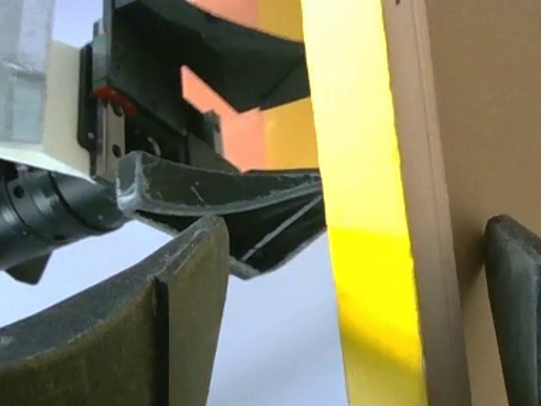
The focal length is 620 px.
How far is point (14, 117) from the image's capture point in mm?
212

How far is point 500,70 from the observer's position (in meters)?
0.147

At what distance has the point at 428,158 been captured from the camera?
12.4cm

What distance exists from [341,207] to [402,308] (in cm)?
2.5

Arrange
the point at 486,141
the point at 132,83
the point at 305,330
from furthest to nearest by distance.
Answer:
1. the point at 305,330
2. the point at 132,83
3. the point at 486,141

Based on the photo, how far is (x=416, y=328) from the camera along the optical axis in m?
0.122

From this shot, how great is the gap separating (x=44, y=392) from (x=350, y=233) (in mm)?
76

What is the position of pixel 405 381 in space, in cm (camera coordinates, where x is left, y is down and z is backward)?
(-2.8, 3.6, -12.5)

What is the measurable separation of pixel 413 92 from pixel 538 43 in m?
0.067

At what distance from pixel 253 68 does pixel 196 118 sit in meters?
0.041

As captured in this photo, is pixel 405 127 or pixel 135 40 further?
pixel 135 40

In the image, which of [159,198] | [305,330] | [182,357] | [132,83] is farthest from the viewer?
[305,330]

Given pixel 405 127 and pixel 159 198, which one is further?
pixel 159 198

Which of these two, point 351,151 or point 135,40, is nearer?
point 351,151

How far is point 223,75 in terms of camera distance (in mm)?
309

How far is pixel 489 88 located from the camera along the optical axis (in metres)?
0.143

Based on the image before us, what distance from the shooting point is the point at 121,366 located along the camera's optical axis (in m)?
0.087

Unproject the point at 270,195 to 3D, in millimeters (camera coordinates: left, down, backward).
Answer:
(-1, -4, -262)

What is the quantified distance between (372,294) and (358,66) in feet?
0.155

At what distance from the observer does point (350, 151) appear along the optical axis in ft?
0.420

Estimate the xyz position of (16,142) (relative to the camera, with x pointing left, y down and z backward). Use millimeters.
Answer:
(82, -20, -215)

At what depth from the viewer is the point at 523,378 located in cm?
11.0

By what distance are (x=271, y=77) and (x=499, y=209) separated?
18.7cm
